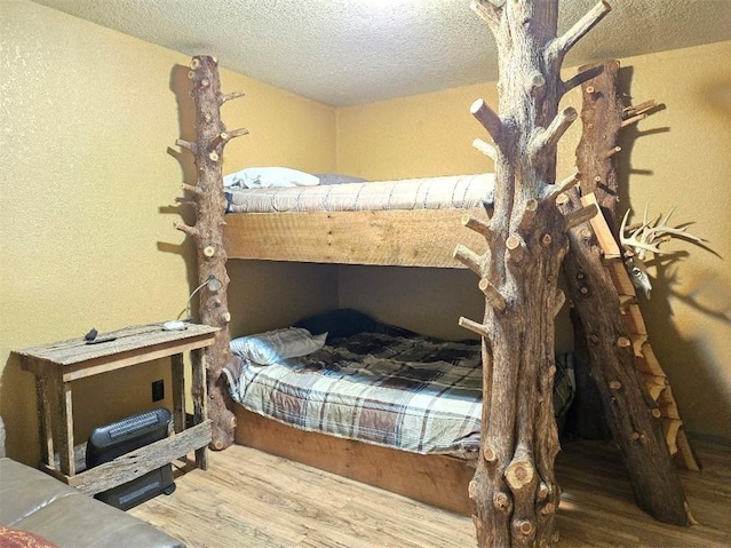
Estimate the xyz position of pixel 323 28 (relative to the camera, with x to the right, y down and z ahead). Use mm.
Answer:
(-222, -1293, 2459)

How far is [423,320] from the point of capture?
12.3 ft

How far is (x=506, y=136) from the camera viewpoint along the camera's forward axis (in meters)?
1.58

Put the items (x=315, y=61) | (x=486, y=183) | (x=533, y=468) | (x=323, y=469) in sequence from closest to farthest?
1. (x=533, y=468)
2. (x=486, y=183)
3. (x=323, y=469)
4. (x=315, y=61)

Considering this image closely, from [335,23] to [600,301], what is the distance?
1873 millimetres

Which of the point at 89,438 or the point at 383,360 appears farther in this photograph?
the point at 383,360

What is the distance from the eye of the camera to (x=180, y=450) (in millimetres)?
2329

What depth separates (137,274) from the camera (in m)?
2.65

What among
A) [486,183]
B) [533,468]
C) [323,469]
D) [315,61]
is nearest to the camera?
[533,468]

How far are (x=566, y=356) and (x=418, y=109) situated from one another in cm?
216

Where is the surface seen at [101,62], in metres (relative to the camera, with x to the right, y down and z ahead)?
(-1.39, -1.11, 2.45)

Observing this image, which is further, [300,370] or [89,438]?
[300,370]

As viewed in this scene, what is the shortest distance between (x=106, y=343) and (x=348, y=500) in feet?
4.43

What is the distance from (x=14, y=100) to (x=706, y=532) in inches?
141

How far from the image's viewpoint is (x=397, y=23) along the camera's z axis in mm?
2422

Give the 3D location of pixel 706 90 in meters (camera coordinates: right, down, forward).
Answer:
(1.98, -1.06, 2.71)

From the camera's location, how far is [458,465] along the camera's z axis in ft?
6.76

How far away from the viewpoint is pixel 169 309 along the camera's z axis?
9.21ft

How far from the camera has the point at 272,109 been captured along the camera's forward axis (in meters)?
3.52

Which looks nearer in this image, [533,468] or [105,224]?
[533,468]

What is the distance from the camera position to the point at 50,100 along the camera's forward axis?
226 cm

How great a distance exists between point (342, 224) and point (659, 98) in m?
2.12

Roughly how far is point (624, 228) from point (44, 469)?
3.06 meters
